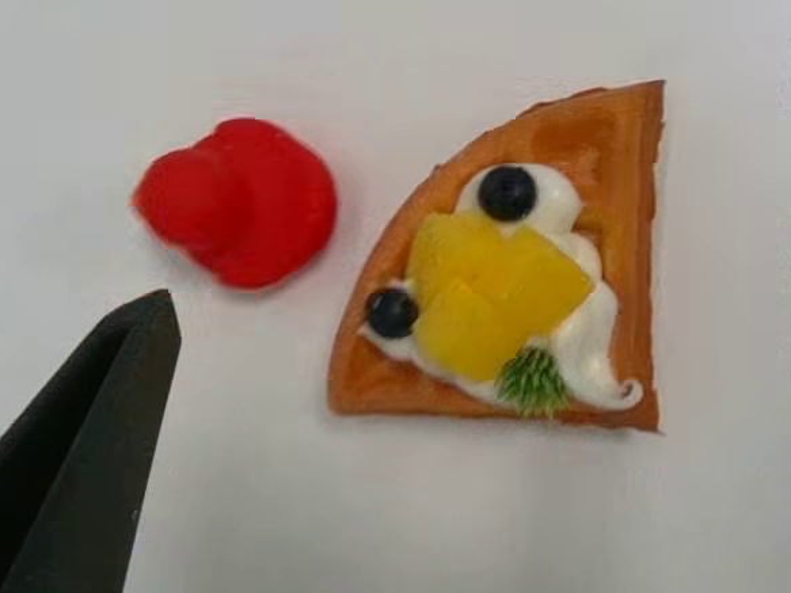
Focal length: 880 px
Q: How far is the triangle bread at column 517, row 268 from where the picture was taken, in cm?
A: 18.8 cm
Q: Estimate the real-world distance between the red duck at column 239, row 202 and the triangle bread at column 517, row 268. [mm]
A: 81 mm
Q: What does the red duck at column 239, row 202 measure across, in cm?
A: 4.6 cm
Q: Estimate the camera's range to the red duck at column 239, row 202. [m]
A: 0.226 m
